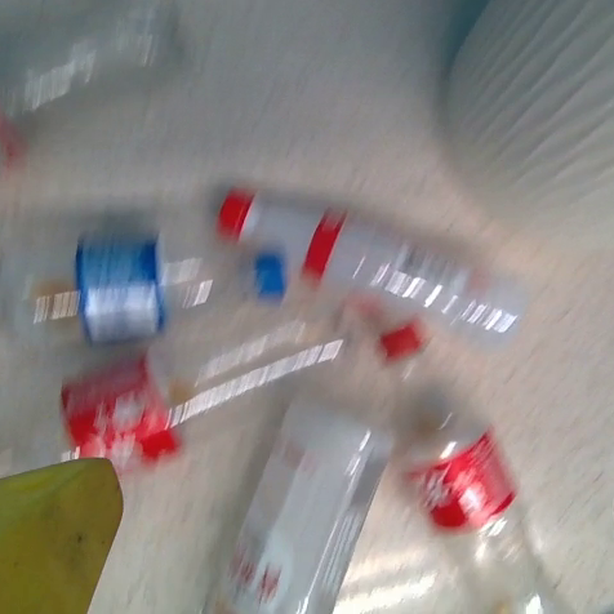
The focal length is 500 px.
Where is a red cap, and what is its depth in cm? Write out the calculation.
Position in the image: (237, 201)
Opposite edges: (224, 237), (242, 189)
Span in pixels = sqrt((242 - 224)**2 + (237 - 189)**2) = 51 px
Physical span ~ 3.3 cm
Distance = focal length * physical span / span in pixels = 500 * 3.3 / 51 = 32.4 cm
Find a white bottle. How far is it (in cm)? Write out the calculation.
Position in the image: (347, 252)
Opposite edges: (221, 208), (519, 316)
Span in pixels = sqrt((519 - 221)**2 + (316 - 208)**2) = 317 px
Physical span ~ 20.4 cm
Distance = focal length * physical span / span in pixels = 500 * 20.4 / 317 = 32.2 cm
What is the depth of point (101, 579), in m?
0.30
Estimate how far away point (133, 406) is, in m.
0.26
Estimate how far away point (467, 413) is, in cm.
37.4
